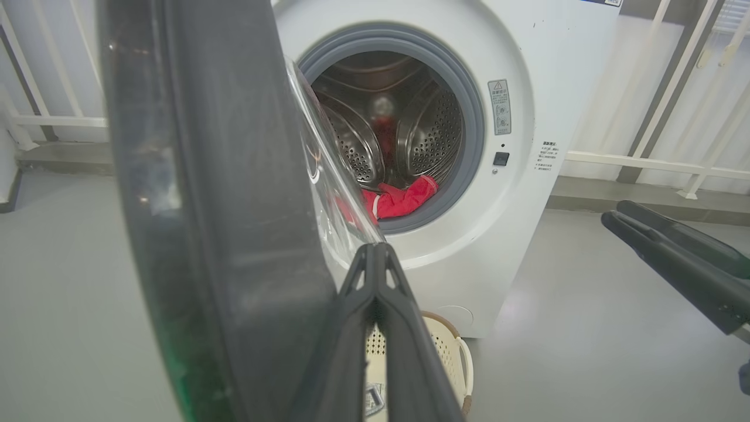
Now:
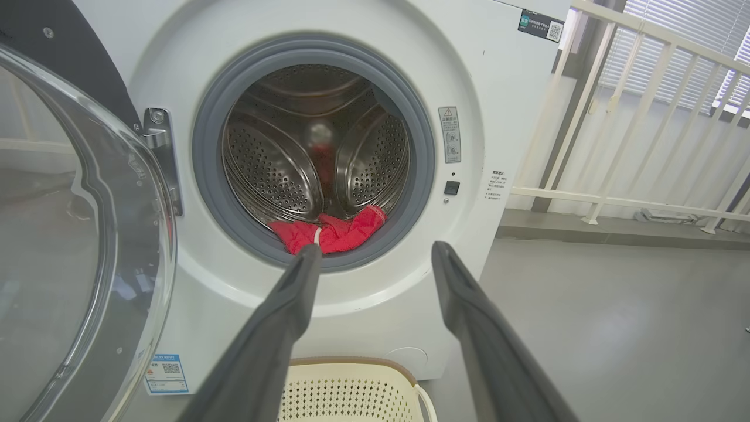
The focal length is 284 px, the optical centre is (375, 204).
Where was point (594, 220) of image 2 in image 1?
[693, 194]
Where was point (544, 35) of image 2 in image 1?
[601, 1]
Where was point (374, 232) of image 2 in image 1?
[426, 200]
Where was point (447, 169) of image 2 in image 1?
[496, 141]
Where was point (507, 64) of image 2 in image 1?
[560, 34]
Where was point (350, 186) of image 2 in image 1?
[410, 156]
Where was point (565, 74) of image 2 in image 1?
[667, 20]
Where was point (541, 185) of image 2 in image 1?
[630, 152]
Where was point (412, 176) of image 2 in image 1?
[461, 149]
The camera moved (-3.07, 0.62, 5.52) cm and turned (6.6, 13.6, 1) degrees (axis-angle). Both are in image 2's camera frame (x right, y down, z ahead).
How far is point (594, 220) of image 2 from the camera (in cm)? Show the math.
Match in image 1: (693, 194)
Lens distortion: too large to triangulate
Depth by eye: about 158.8 cm
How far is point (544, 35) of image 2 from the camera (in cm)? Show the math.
Match in image 1: (601, 1)
Lens distortion: too large to triangulate
Depth by eye: about 36.2 cm
